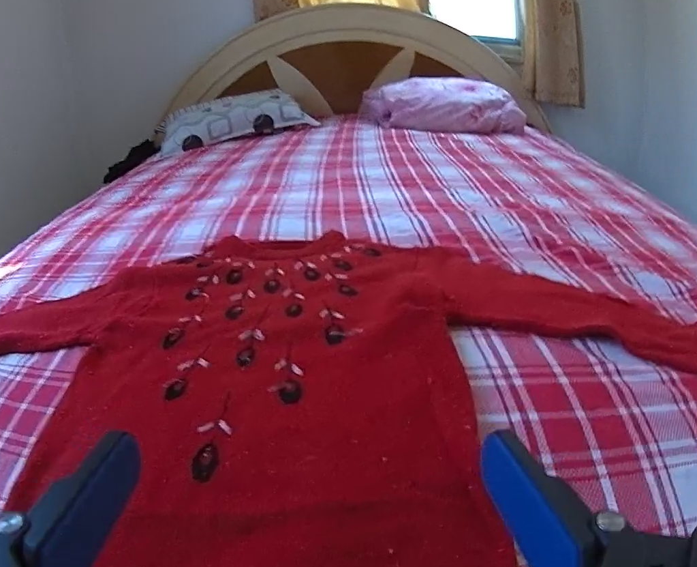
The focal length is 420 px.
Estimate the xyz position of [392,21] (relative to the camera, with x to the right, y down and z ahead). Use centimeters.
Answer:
(22.4, -118.0, 161.3)

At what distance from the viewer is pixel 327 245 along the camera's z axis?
0.570 m

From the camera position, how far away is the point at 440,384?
1.008 feet

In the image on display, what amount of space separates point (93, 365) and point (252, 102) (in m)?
1.379

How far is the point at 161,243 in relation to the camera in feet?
2.081

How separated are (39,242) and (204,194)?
39.6 centimetres

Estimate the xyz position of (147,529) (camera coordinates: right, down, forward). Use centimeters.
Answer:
(-12.7, 15.7, 21.1)

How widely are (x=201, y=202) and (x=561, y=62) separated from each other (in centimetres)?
175.9

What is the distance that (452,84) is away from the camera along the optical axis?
151.2 centimetres

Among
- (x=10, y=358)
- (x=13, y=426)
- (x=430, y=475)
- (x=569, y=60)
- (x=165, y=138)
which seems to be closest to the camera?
(x=430, y=475)

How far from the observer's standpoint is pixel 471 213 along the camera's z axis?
2.199 feet

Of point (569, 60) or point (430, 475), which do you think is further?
point (569, 60)

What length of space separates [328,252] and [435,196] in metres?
0.308

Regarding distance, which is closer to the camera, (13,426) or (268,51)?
(13,426)

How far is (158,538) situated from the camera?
0.678ft

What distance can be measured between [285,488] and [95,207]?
0.950m

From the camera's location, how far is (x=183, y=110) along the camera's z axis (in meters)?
1.491

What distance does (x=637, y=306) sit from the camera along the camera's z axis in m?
0.405

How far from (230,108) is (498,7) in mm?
1421

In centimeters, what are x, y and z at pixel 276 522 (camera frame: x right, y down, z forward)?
(-4.1, 14.4, 22.0)

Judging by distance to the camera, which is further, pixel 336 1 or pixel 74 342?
pixel 336 1

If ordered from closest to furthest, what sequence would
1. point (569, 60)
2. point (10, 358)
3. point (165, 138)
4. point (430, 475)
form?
point (430, 475) → point (10, 358) → point (165, 138) → point (569, 60)

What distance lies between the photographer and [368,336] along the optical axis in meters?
0.372
